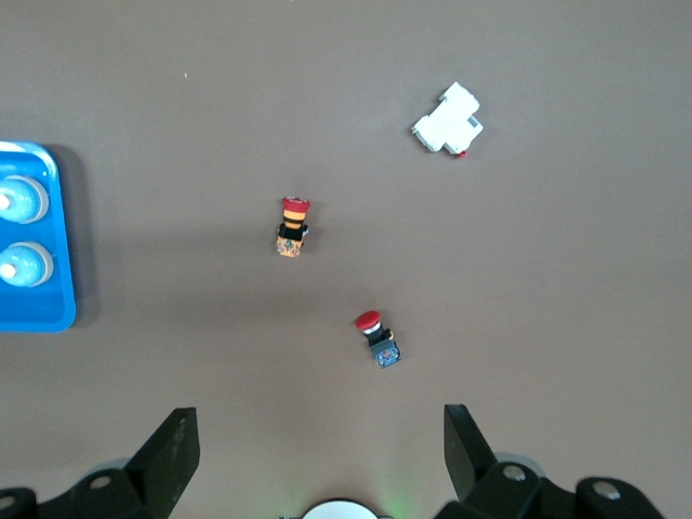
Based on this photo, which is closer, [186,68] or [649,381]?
[186,68]

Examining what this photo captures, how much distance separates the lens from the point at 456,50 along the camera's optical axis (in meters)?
0.534

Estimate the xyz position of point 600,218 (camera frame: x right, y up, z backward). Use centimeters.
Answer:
(35.2, 5.9, -58.0)

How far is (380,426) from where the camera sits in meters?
0.656

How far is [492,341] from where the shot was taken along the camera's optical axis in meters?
0.622

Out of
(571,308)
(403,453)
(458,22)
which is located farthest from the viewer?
(403,453)

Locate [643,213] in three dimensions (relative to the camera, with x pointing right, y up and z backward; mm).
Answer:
(411, 66, -577)

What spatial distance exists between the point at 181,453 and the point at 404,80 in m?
0.522

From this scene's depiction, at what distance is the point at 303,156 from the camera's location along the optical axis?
0.566 metres

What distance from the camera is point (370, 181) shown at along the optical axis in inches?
22.56

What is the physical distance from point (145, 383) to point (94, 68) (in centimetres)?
45.4

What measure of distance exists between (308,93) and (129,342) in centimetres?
45.0

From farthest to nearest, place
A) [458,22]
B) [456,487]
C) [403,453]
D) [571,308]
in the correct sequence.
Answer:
[403,453] → [571,308] → [458,22] → [456,487]

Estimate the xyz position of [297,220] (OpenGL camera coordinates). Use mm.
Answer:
(-67, 55, -559)

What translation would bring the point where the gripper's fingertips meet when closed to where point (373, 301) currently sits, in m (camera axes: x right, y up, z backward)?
(0.047, 0.002, -0.447)

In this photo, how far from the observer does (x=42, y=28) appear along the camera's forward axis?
1.751 feet

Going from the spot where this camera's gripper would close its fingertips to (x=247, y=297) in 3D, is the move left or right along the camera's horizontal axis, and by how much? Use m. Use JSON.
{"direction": "left", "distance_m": 0.137}

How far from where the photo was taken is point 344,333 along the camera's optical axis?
0.623m

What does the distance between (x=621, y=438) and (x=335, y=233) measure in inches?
21.85

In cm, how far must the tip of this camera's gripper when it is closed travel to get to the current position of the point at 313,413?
52.2

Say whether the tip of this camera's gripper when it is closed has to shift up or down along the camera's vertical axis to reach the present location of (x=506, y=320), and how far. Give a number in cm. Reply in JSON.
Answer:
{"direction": "down", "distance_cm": 2.8}

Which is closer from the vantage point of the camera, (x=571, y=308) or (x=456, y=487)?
(x=456, y=487)

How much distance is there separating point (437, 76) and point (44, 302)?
64.4 cm

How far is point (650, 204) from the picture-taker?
57.4 centimetres

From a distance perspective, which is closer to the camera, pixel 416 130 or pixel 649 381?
pixel 416 130

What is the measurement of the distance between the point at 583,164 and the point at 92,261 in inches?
27.68

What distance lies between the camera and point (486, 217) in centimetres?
58.2
